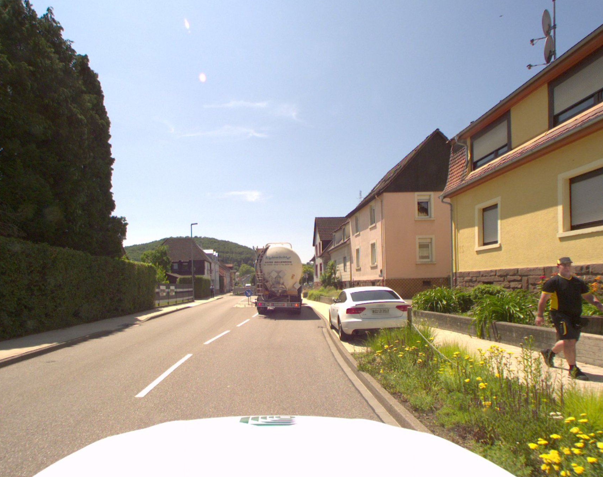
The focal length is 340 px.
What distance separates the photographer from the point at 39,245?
9.89 metres

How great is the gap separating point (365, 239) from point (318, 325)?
14.7m

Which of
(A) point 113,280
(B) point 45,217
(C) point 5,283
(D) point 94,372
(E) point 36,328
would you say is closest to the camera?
(D) point 94,372

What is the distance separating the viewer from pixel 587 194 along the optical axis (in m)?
9.93

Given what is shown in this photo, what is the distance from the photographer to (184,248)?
65291 mm

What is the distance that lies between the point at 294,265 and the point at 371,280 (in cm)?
1029

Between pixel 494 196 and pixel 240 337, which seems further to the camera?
pixel 494 196

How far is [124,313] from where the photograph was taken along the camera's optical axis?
16.3 m

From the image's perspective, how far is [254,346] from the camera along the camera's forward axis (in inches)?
336

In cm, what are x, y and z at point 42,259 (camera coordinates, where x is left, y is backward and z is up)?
(817, -993, -62)

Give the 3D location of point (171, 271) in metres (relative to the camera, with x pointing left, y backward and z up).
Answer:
(20.59, -51.69, -5.17)

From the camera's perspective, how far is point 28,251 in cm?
931

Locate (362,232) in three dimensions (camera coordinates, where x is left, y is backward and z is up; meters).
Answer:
(-4.69, -28.44, 0.31)

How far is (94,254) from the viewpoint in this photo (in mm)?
15546

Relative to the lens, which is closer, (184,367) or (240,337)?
(184,367)

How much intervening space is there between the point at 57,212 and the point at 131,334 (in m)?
5.67

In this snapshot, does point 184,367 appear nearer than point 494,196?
Yes

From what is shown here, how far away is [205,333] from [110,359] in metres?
4.24

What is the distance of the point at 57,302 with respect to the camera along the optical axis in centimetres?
1052

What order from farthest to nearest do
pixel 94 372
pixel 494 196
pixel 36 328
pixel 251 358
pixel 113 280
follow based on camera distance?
pixel 113 280, pixel 494 196, pixel 36 328, pixel 251 358, pixel 94 372

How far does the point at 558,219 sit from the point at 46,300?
15354mm

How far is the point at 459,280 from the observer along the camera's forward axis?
1495cm

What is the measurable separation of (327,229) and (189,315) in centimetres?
3158
